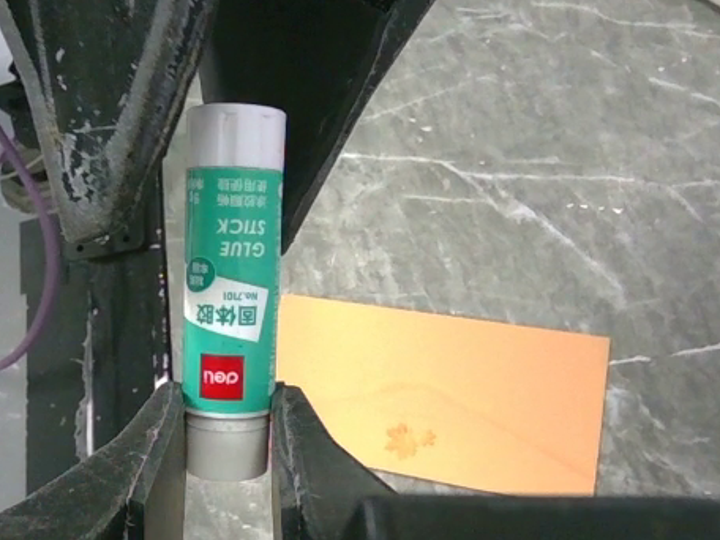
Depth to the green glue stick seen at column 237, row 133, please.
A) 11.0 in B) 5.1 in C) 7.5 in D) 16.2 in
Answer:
B
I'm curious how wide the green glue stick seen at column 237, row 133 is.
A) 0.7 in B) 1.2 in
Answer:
A
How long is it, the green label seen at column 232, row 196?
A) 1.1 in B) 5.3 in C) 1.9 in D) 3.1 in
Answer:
C
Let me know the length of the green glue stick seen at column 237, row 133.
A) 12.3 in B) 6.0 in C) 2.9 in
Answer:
C
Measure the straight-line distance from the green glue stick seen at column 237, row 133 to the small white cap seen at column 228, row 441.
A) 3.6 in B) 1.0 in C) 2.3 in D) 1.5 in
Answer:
C
